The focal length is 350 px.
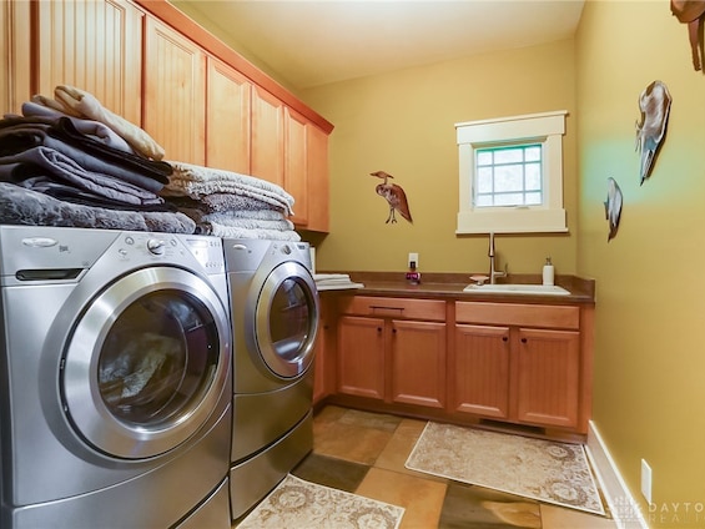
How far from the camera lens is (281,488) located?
1557 millimetres

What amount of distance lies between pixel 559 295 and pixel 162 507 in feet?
6.52

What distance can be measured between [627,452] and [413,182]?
2057mm

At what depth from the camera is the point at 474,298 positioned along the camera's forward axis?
81.9 inches

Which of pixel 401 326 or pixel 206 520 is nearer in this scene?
pixel 206 520

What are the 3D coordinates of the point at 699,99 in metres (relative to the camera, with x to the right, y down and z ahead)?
(0.87, -0.42, 0.91)

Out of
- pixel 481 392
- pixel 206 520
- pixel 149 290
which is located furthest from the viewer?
pixel 481 392

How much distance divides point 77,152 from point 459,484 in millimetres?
1914

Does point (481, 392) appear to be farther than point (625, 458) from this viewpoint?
Yes

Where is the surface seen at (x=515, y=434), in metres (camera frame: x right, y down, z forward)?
(0.93, 0.97, 2.04)

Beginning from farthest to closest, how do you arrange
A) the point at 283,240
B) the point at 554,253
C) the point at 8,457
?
the point at 554,253 > the point at 283,240 > the point at 8,457

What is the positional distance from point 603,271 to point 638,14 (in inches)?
41.1

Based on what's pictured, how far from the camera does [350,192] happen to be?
2.99m

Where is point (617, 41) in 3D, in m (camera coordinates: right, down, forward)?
(1.11, -0.94, 1.51)

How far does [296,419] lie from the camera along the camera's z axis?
1.69m

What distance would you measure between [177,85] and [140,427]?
1.56 m

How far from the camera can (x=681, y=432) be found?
0.98 metres

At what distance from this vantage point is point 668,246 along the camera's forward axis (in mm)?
1064

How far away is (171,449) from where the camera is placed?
1.02 meters

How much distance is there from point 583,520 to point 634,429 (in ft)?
1.38

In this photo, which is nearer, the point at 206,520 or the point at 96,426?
the point at 96,426

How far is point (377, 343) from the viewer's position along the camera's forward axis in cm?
231

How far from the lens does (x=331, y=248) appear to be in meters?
3.06
